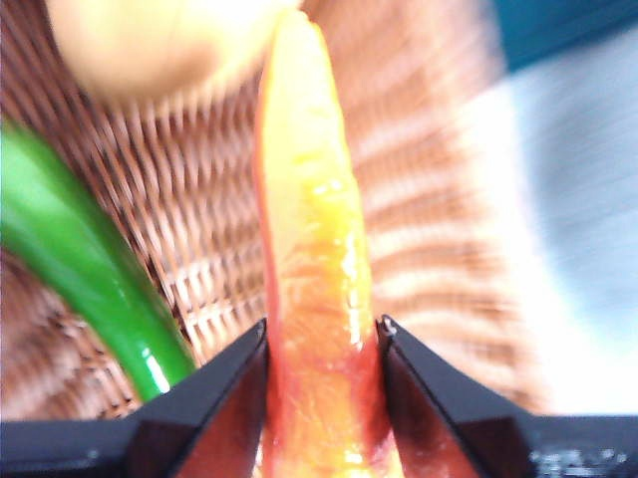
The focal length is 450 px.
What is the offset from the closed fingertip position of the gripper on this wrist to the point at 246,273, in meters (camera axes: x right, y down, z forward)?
(-0.033, -0.013, 0.056)

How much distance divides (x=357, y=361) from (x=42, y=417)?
0.406ft

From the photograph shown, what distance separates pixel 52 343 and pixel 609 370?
284mm

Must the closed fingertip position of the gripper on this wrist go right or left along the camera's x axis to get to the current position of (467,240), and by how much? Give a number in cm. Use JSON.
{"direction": "right", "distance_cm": 5.4}

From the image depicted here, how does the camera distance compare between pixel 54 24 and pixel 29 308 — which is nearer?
pixel 54 24

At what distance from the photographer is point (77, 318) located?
0.172m

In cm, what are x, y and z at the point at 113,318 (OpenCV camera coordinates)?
(-7.0, 2.6, 15.0)

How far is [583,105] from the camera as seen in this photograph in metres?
0.240

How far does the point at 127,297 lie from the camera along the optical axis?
15.1cm

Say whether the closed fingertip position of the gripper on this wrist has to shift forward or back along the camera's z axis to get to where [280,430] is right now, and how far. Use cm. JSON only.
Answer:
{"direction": "back", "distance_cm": 2.3}

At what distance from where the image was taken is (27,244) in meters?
0.142

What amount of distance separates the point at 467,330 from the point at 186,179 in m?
0.130

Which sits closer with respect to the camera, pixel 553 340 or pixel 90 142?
pixel 90 142

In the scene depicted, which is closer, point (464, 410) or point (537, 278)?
point (464, 410)

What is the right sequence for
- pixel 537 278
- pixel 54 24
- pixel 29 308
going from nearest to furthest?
1. pixel 54 24
2. pixel 29 308
3. pixel 537 278

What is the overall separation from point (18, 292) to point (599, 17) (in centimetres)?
29.1

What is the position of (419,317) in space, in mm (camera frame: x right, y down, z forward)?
(42, 35, 203)

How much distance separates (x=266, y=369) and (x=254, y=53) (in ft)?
0.371

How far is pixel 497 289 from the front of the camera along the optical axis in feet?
0.573

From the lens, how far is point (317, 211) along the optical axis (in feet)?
0.365

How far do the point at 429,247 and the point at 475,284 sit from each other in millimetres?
23

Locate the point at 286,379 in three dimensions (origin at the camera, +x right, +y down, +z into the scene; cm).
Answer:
(-1.0, 3.4, 11.0)

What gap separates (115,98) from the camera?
16.1cm

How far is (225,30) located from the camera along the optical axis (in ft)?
0.480

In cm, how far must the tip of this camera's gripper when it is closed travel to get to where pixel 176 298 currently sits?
7.6

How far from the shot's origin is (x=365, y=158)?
0.187 meters

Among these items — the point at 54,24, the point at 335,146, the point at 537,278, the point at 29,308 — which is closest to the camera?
the point at 335,146
